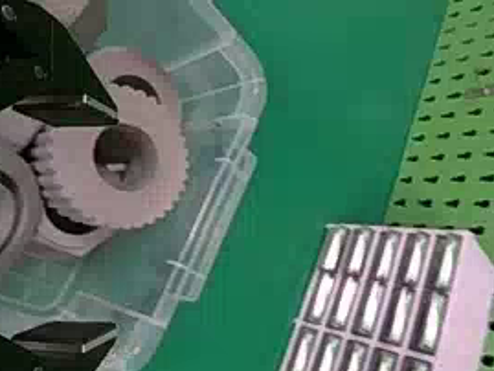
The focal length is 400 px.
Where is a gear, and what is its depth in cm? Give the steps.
Location: (116, 191)
Endpoints: (57, 208), (176, 121)
Size in the image = √((176 - 57)² + (208 - 121)²) = 147 px
Real size ≈ 11.3 cm
Depth = focal length · real size / size in the image = 400 · 11.3 / 147 = 30.7 cm
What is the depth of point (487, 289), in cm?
56.0
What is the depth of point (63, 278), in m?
0.359
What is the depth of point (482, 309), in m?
0.546
